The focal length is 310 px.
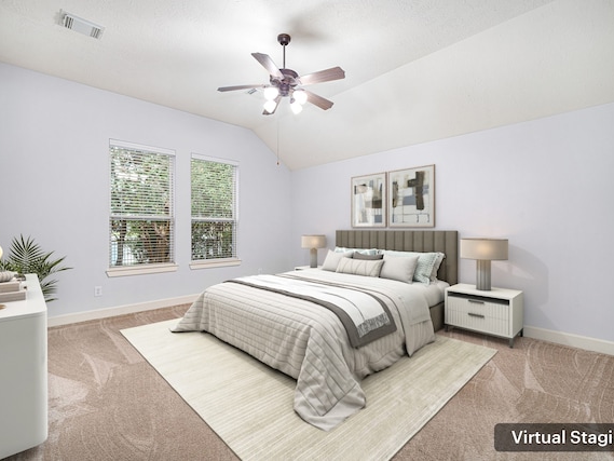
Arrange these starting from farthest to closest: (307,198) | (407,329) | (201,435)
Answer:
(307,198)
(407,329)
(201,435)

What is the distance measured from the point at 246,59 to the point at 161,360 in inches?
120

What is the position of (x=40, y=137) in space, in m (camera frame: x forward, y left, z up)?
(3.63, 3.09, 1.08)

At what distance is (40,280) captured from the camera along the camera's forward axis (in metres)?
3.41

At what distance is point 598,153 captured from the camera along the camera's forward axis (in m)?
2.95

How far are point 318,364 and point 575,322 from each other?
281 cm

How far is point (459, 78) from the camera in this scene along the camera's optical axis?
3.24 m

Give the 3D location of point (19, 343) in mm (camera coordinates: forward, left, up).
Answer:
(1599, 1466, -579)

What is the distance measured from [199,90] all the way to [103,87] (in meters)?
1.21

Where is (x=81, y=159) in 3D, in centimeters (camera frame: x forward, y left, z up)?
(389, 281, 89)

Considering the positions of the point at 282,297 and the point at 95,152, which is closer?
the point at 282,297

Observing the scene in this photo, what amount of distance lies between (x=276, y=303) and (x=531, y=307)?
279 centimetres

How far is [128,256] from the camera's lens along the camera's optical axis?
171 inches

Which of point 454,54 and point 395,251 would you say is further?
point 395,251

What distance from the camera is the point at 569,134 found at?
311cm

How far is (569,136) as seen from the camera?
3109 millimetres

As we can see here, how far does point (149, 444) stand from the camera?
68.6 inches

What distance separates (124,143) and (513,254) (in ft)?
16.6

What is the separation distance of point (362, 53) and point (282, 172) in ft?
10.7

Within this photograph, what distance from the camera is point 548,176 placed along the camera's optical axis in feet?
10.6

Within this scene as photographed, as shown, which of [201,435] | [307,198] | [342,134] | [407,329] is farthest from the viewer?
[307,198]

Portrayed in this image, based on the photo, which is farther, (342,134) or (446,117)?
(342,134)

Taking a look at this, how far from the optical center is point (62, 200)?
12.4 feet
